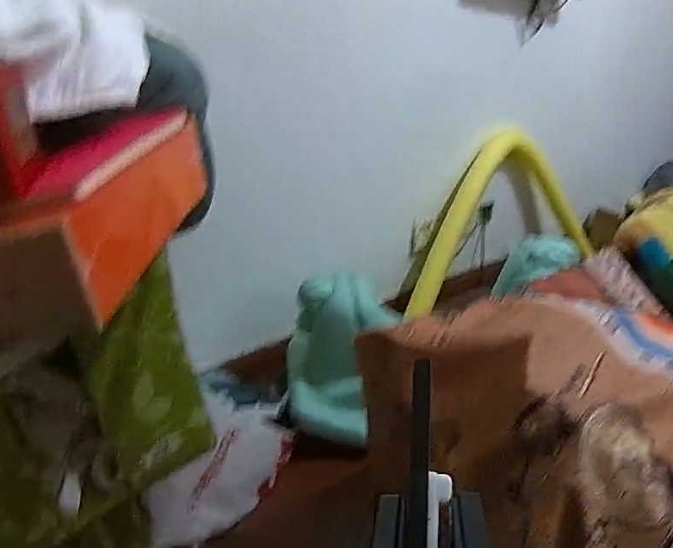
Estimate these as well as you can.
Question: Is point (29,354) at a shallower depth than point (224,56)?
Answer: Yes

Question: What is the depth value of point (295,237)?
Answer: 1.192 meters

Question: what is distance of point (64,336) to the camera
Answer: 0.460 meters

